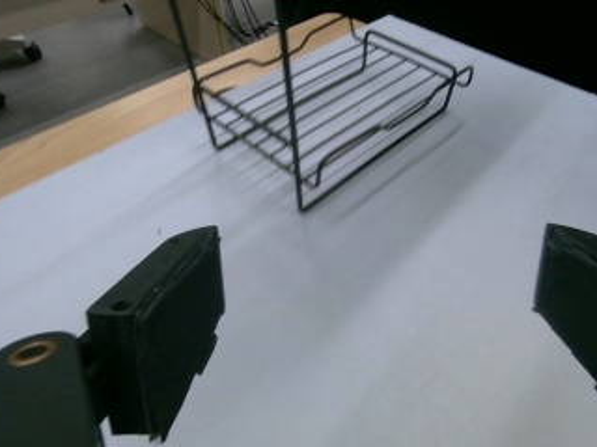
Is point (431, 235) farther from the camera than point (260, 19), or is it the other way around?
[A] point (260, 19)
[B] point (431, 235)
[A] point (260, 19)
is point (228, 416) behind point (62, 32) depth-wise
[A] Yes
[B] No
[B] No
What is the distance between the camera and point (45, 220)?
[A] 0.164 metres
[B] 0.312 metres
[B] 0.312 metres
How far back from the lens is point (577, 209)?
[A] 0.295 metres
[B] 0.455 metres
[A] 0.295 metres
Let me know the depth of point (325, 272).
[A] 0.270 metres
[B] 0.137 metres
[A] 0.270 metres
